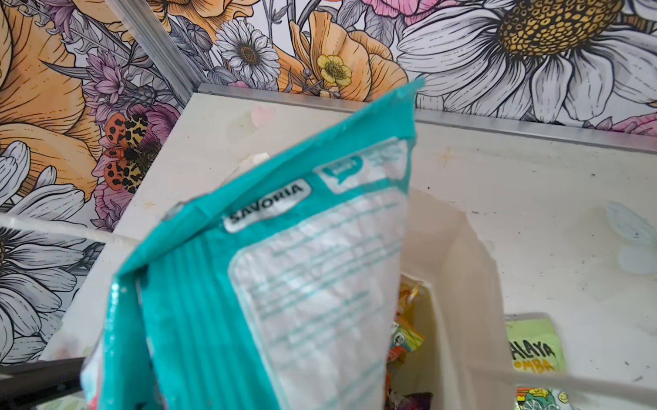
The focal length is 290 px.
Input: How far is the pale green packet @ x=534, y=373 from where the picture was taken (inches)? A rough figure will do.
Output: 11 inches.
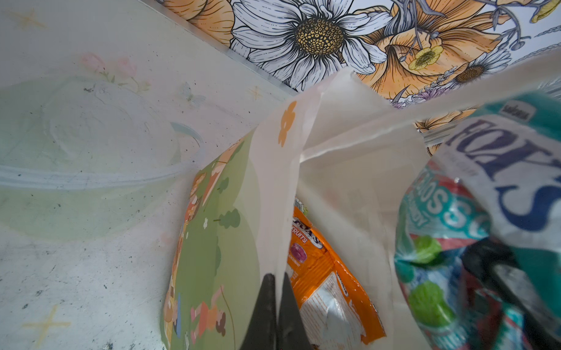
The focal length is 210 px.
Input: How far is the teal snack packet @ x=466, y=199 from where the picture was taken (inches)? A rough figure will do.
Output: 3 inches.
